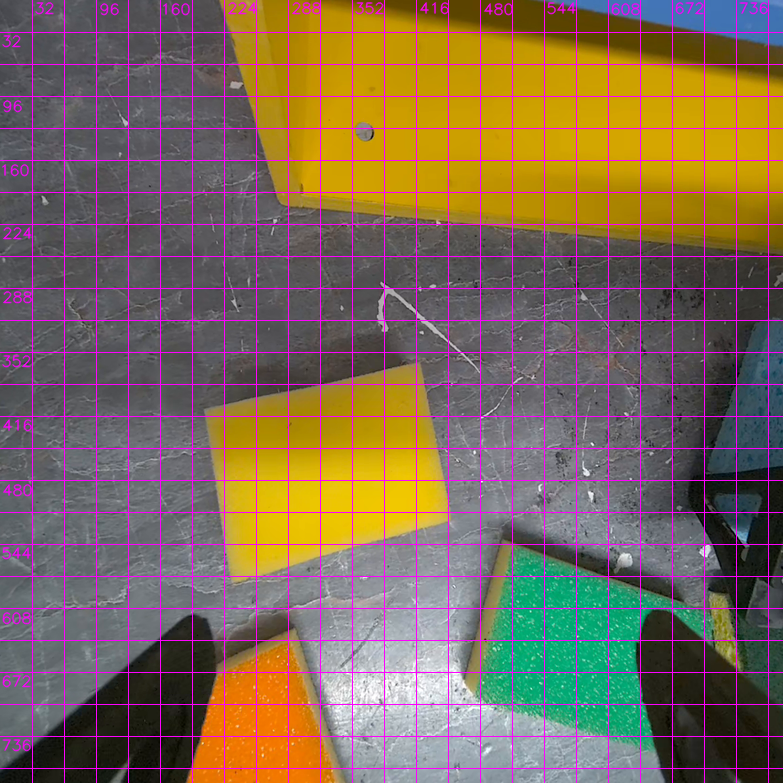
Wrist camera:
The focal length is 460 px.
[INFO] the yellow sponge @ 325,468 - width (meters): 0.097
